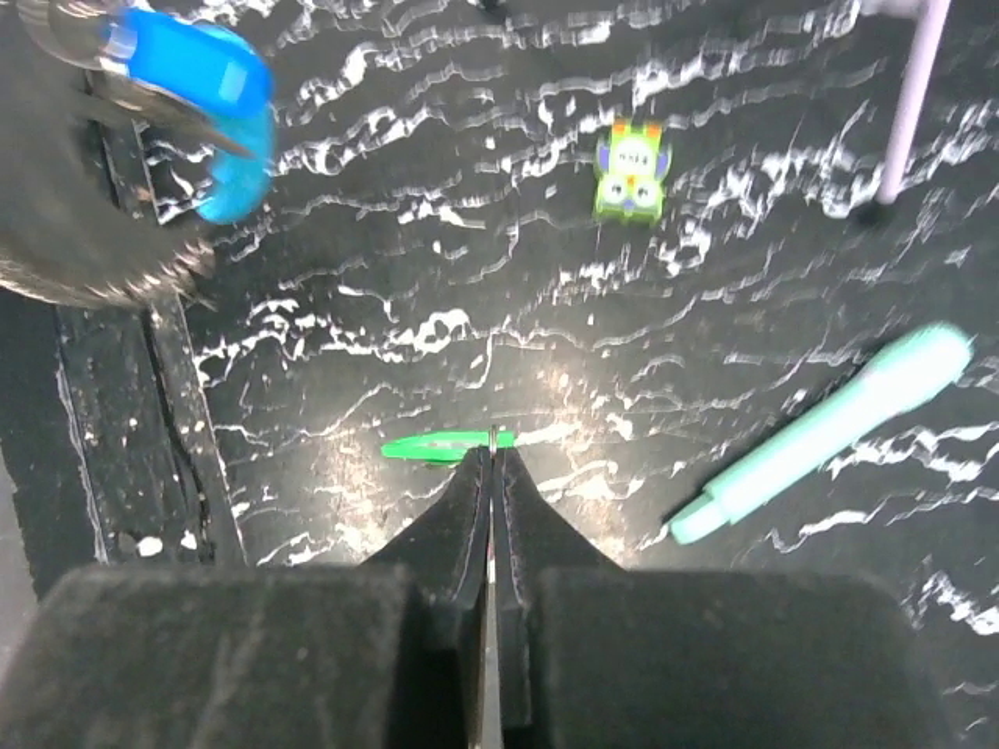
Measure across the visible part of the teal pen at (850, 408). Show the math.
Actual size ~ 24.0 cm
Endpoints: (668, 525), (966, 336)
Size in the image = sqrt((966 - 668)**2 + (525 - 336)**2) = 353 px
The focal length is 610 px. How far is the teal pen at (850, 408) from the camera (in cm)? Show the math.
Distance = focal length * actual size / size in the image = 610 * 24.0 / 353 = 41.5 cm
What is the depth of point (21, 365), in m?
0.449
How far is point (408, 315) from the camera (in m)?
0.453
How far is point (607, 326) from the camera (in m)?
0.453
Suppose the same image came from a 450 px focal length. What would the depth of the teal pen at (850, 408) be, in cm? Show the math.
Distance = focal length * actual size / size in the image = 450 * 24.0 / 353 = 30.6 cm
